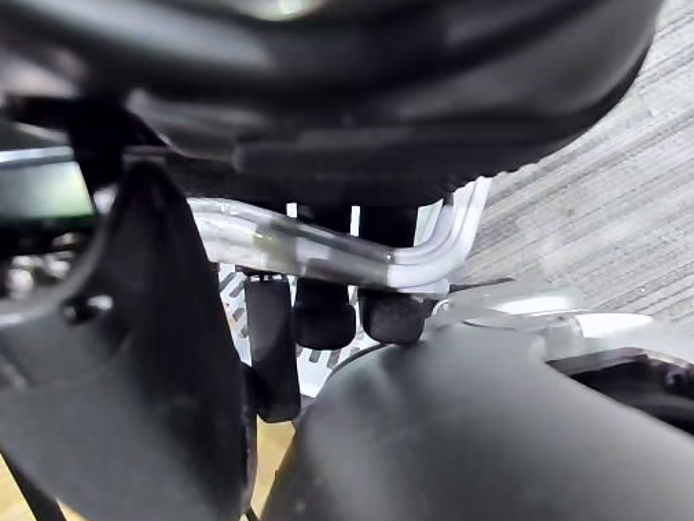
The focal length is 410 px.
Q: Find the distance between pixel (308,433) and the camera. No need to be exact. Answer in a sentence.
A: The camera sees pixel (308,433) at a depth of 9 cm.
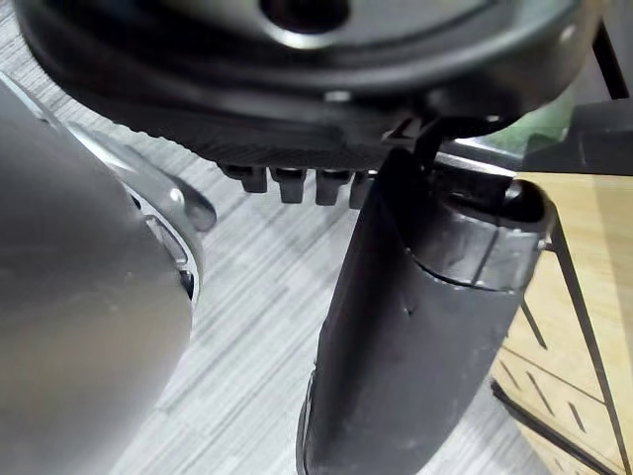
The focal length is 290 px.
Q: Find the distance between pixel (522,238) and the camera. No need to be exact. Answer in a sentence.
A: The camera sees pixel (522,238) at a depth of 5 cm.
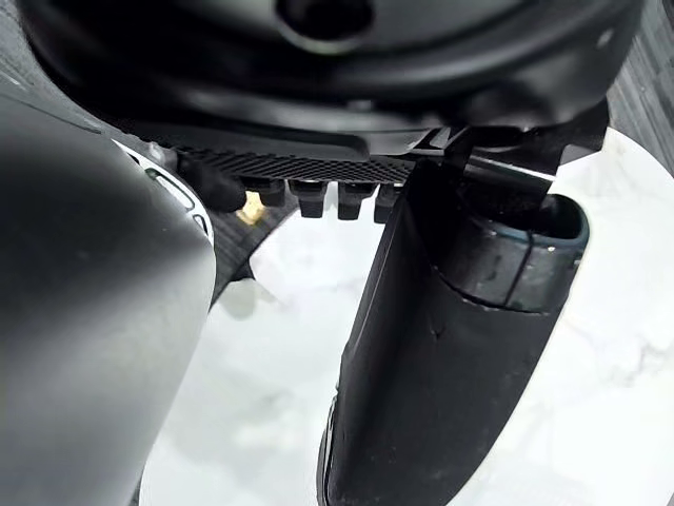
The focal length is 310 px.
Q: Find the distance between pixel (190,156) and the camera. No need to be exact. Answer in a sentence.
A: The camera sees pixel (190,156) at a depth of 8 cm.
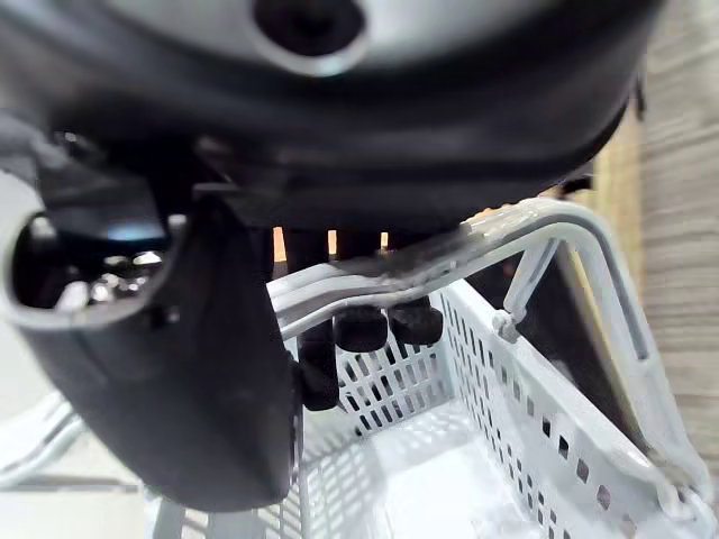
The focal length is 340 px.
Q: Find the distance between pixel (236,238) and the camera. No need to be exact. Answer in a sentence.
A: The camera sees pixel (236,238) at a depth of 6 cm.
